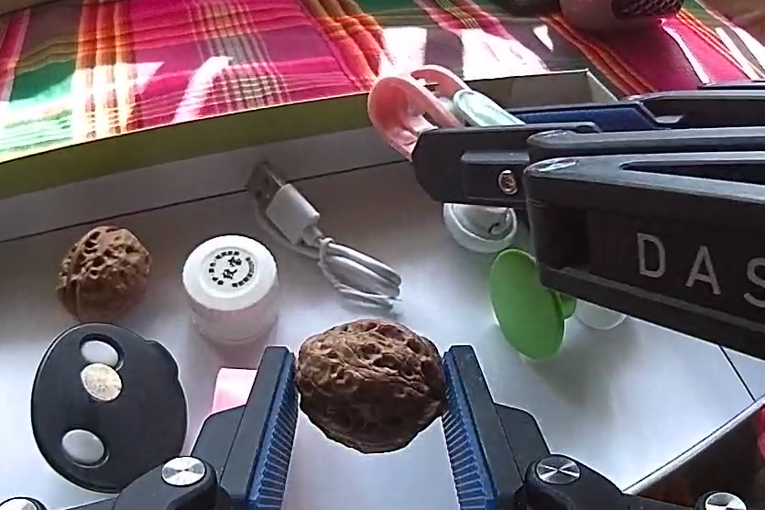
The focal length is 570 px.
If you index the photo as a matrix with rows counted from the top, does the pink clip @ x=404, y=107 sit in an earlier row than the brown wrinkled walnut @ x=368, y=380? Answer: yes
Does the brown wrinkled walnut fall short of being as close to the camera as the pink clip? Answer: no
